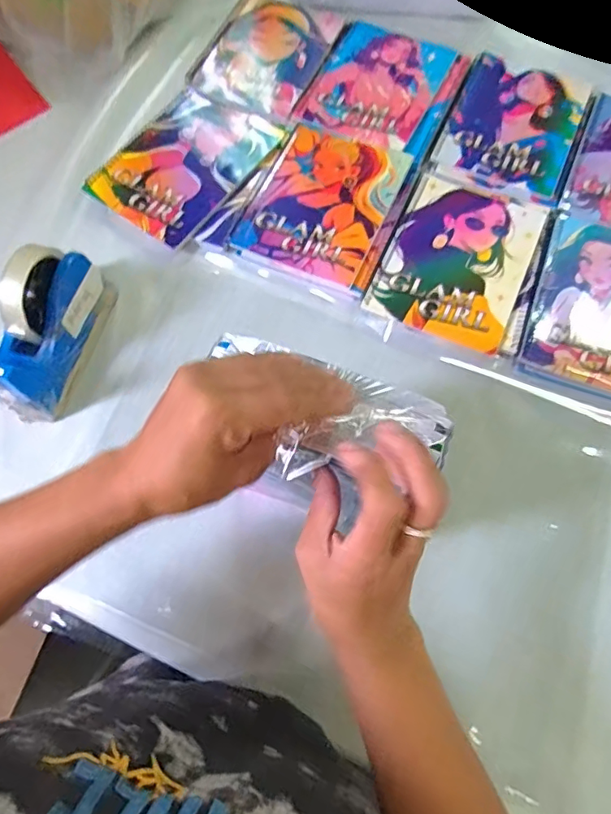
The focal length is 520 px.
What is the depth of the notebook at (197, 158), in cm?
62.2
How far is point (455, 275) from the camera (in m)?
0.56
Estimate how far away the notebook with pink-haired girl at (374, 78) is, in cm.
66.4
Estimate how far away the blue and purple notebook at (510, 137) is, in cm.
63.5
